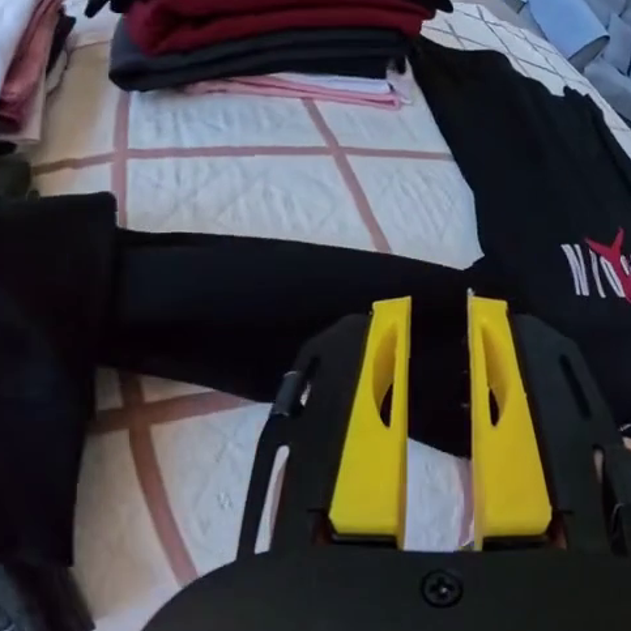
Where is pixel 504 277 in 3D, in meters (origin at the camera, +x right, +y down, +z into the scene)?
(0.153, -0.032, 0.270)

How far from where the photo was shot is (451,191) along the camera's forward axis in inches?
12.02

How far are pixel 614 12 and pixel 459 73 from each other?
263.9 cm

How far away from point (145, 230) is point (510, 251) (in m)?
0.284

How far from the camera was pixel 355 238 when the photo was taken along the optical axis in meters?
0.255

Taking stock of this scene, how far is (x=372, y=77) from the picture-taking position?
31.2 cm

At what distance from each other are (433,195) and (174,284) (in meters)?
0.225

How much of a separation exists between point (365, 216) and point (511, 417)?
0.218m

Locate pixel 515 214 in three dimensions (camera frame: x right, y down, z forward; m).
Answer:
(0.189, -0.100, 0.309)

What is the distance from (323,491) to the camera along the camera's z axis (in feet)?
0.226

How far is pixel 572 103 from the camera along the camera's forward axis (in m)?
0.497

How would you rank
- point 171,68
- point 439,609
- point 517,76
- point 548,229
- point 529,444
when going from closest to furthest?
1. point 439,609
2. point 529,444
3. point 171,68
4. point 548,229
5. point 517,76

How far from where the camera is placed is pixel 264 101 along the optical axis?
30.6 cm

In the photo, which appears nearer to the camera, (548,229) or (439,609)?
(439,609)

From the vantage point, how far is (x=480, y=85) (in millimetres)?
397

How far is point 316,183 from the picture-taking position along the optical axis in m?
0.270

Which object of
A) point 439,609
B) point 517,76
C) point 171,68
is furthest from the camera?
point 517,76

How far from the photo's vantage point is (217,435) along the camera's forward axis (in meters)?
0.183

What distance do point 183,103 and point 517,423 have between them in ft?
1.098

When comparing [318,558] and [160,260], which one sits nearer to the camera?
[318,558]

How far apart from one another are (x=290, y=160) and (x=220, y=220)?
8.1 centimetres

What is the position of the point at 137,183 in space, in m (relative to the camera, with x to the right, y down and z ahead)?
(-0.127, -0.087, 0.236)
